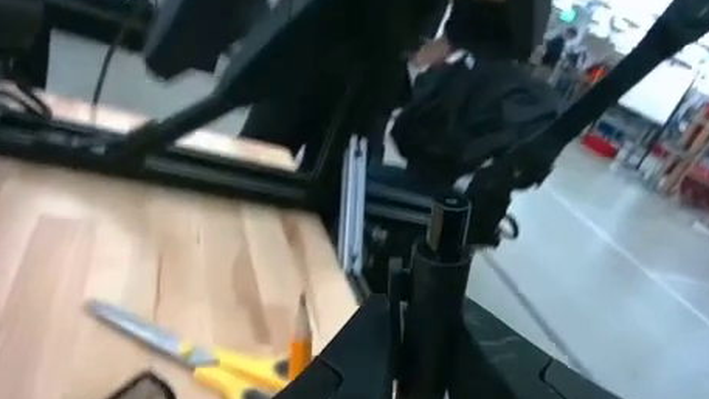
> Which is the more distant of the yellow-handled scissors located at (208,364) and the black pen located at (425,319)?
yellow-handled scissors
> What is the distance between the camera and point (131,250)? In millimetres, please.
424
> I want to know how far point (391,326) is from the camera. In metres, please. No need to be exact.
0.09
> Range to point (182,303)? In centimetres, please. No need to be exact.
39
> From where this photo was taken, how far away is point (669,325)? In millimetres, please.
2884
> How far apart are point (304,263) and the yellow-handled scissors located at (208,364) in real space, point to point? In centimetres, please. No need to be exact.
17
